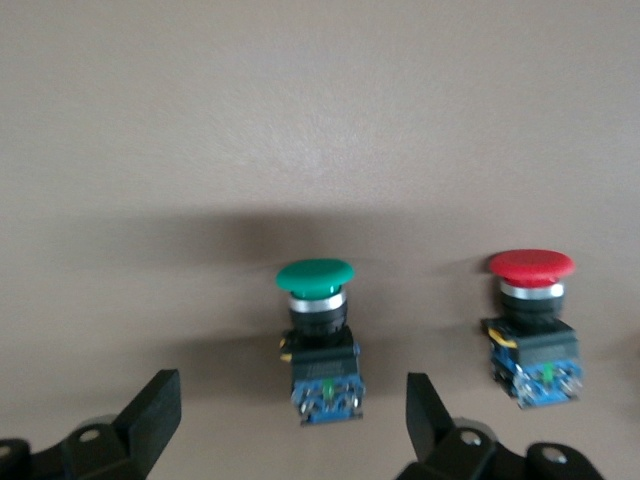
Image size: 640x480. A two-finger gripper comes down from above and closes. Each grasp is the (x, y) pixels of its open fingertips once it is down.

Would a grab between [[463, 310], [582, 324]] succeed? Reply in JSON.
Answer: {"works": true}

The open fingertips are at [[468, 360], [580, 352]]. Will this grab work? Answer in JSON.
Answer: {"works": true}

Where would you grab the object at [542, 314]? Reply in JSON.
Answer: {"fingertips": [[468, 327], [571, 317]]}

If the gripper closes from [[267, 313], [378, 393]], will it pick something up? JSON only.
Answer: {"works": true}

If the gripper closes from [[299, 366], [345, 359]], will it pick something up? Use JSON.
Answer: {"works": false, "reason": "too_narrow"}

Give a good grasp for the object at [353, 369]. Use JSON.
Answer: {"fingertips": [[262, 340], [374, 330]]}

